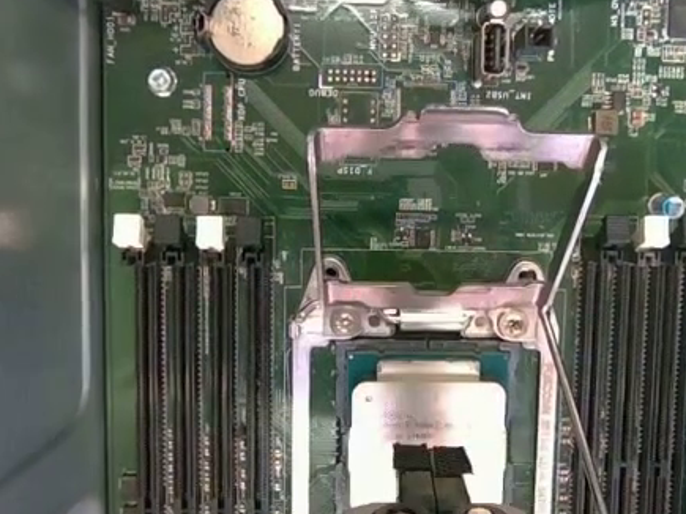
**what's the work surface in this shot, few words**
a green circuit board

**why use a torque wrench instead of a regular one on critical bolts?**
It lets you tighten to a set torque, so the bolt isn't left loose or over-tightened.

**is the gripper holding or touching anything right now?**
Its dark fingertips are closed together over the silver chip, with nothing clearly gripped between them.

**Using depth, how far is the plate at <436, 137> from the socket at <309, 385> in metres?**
~0.079 m

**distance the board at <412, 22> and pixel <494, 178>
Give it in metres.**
~0.050 m

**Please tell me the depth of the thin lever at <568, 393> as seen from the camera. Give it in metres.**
~0.179 m

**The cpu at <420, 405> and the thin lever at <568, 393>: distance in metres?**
~0.046 m

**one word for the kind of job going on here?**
Assembly

